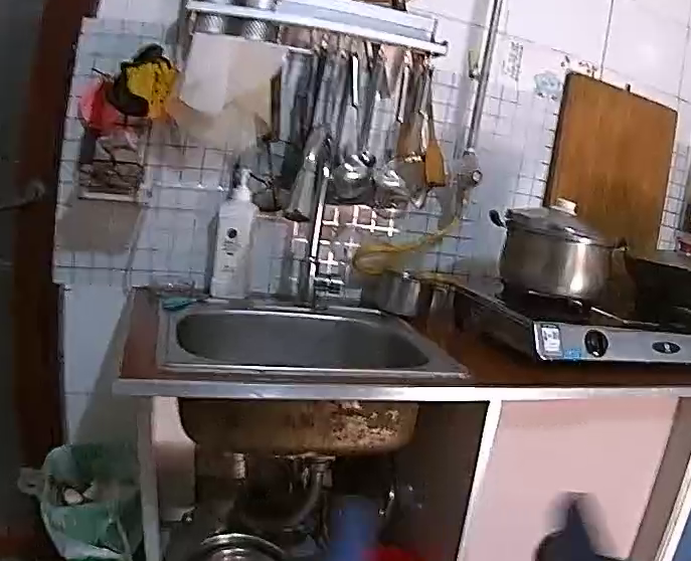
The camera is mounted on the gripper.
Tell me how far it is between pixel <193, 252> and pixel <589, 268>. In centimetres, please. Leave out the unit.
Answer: 87.4
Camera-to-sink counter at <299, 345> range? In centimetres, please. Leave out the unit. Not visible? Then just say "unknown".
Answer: 111.3
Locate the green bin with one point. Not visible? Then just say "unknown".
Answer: <98, 526>
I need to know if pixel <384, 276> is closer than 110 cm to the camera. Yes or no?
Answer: No.
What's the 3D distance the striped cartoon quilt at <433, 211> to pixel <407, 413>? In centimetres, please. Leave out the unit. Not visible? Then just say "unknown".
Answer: unknown
